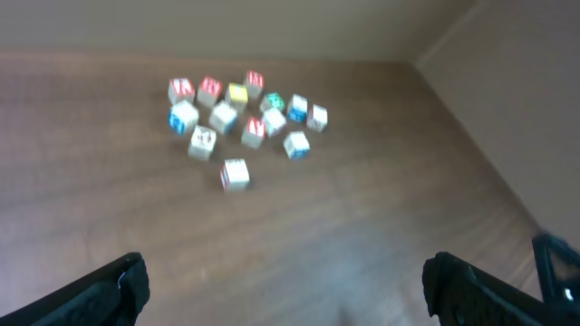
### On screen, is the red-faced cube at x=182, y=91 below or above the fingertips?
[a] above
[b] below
[a] above

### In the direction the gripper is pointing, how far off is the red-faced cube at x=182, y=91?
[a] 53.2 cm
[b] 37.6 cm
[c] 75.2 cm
[b] 37.6 cm

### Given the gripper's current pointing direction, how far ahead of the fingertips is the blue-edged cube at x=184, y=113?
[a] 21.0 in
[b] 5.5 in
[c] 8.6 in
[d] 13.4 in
[d] 13.4 in

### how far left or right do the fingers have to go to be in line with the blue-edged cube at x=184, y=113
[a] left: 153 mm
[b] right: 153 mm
[a] left: 153 mm

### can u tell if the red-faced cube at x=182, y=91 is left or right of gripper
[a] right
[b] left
[b] left

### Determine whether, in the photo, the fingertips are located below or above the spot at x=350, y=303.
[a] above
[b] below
[a] above

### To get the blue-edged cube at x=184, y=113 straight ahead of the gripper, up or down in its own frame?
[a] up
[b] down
[b] down

